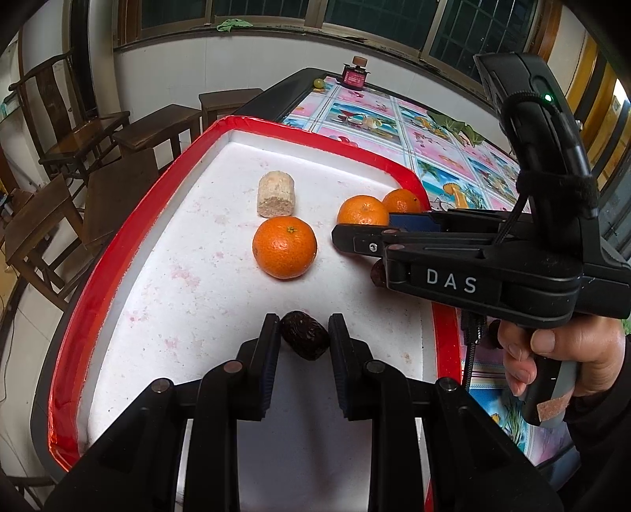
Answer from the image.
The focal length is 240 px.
Operator: Given the point at column 223, row 69 and the point at column 299, row 306, return the one closer to the camera.
Robot: The point at column 299, row 306.
Operator: Report the depth value at the dark wrinkled dried date at column 305, row 340. Roughly is fine.
Robot: Approx. 11 centimetres.
Operator: Say how far the point at column 152, row 333 is from the dark wrinkled dried date at column 305, row 340. Roughly is fine.
Robot: Approx. 8 centimetres.
Operator: Depth comparison between the point at column 223, row 305 and the point at column 250, row 394: which is farther?
Robot: The point at column 223, row 305.
Operator: What's the distance from my viewpoint to the point at column 415, row 247? Roughly is fine.
Robot: Approx. 9 centimetres.
